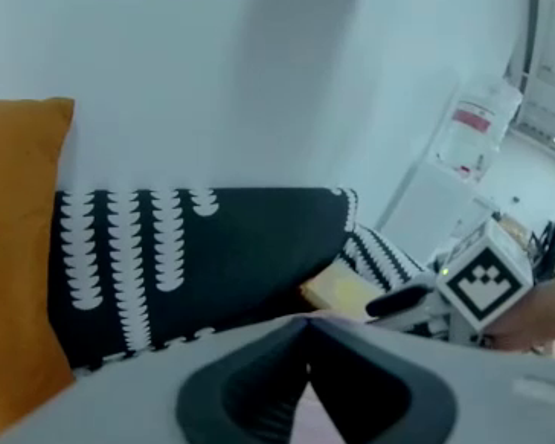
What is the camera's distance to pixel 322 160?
1.948ft

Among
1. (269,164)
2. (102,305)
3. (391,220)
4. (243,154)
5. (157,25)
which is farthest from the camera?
(391,220)

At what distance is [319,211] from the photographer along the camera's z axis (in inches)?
24.02

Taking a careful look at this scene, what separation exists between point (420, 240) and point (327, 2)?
3.418 feet

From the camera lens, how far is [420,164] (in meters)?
0.96

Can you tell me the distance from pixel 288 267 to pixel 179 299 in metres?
0.27

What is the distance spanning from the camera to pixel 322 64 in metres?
0.41

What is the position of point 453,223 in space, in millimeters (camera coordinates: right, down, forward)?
(793, 16, 875)

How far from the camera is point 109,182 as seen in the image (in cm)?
32.2

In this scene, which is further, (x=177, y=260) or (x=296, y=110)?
(x=296, y=110)

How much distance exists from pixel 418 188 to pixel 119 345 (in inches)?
47.24

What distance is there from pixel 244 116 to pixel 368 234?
1.725ft

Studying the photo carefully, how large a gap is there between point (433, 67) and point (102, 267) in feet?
3.58

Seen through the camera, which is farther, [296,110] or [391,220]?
[391,220]

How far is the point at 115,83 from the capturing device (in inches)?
9.86

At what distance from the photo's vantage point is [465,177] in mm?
817

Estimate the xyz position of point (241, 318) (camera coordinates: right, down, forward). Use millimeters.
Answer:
(-88, 232, 537)

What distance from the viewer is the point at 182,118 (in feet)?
1.11

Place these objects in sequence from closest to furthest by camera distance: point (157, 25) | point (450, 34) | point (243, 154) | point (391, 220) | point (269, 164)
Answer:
point (157, 25) < point (243, 154) < point (269, 164) < point (450, 34) < point (391, 220)

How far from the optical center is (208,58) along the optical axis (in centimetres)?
30.1

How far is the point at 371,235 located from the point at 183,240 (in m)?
0.56

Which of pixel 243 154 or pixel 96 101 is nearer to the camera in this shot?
pixel 96 101

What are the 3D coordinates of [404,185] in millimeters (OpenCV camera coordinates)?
(615, -174, 1007)
